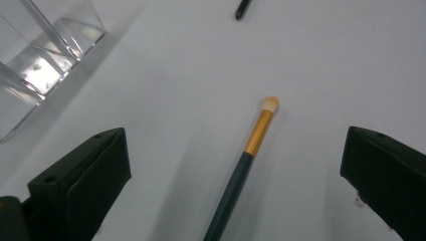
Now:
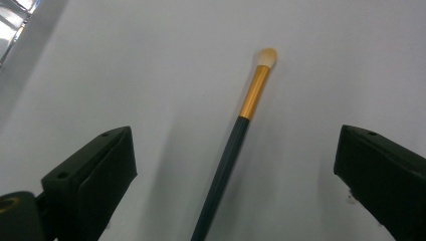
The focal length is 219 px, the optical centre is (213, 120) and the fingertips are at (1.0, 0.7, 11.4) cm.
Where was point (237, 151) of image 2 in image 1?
[241, 184]
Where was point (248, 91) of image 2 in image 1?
[253, 131]
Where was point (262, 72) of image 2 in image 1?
[265, 116]
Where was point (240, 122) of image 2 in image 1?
[244, 157]
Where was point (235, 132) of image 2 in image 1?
[240, 165]
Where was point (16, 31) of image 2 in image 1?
[62, 74]
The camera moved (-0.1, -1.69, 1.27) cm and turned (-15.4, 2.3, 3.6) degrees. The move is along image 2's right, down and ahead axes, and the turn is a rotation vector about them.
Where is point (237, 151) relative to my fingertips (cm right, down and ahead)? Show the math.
Match in image 1: (241, 184)
Lens distortion: small
Without the rotation = (241, 184) rotated by (15.4, -2.3, -3.6) degrees = (233, 122)
Disparity in y = 122 - 151 = -29 px
Pixels from centre = 122 - 120 = 2 px
Depth = (focal length * move down - pixels from centre * move ahead) / disparity = (219 * (-1.69) - 2 * 1.27) / (-29) = (-370.11 - 2.54) / (-29) = -372.65 / (-29) = 12.8 cm
Right of the camera = (x - centre x) * depth / focal length = (237 - 213) * 12.8 / 219 = 1.4 cm
Down from the camera = (y - centre y) * depth / focal length = (151 - 120) * 12.8 / 219 = 1.8 cm
Offset = (right, down, depth) - fingertips = (1.4, 1.8, 12.8) - (1.0, 0.7, 11.4) = (0.4, 1.1, 1.4) cm
Between the fingers? maybe
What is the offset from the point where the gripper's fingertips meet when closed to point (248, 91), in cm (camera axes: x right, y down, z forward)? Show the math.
Match in image 1: (253, 131)
Lens distortion: small
Without the rotation = (253, 131) rotated by (15.4, -2.3, -3.6) degrees = (244, 69)
Disparity in y = 69 - 91 = -22 px
Pixels from centre = 69 - 120 = -51 px
Depth = (focal length * move down - pixels from centre * move ahead) / disparity = (219 * (-1.69) - (-51) * 1.27) / (-22) = (-370.11 - (-64.77)) / (-22) = -305.34 / (-22) = 13.9 cm
Right of the camera = (x - centre x) * depth / focal length = (248 - 213) * 13.9 / 219 = 2.2 cm
Down from the camera = (y - centre y) * depth / focal length = (91 - 120) * 13.9 / 219 = -1.8 cm
Offset = (right, down, depth) - fingertips = (2.2, -1.8, 13.9) - (1.0, 0.7, 11.4) = (1.2, -2.5, 2.5) cm
Between the fingers? no
